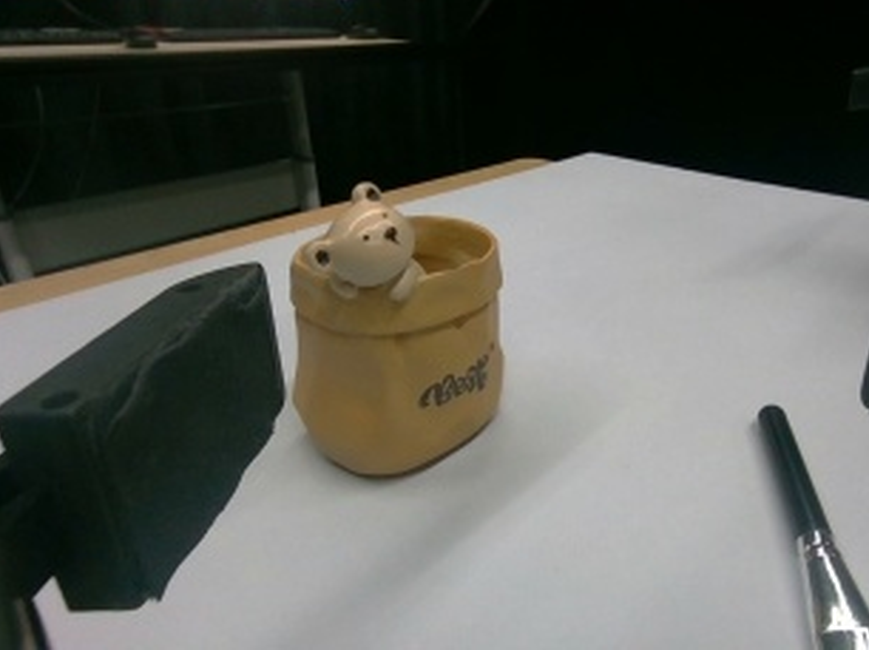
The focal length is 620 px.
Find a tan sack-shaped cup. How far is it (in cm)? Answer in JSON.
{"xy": [396, 279], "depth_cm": 19.9}
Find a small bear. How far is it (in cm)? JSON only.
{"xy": [362, 251], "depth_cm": 18.6}
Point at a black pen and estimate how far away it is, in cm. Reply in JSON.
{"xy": [839, 614], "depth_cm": 17.3}
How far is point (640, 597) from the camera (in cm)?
18.7
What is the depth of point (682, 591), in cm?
18.9
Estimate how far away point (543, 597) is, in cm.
18.7
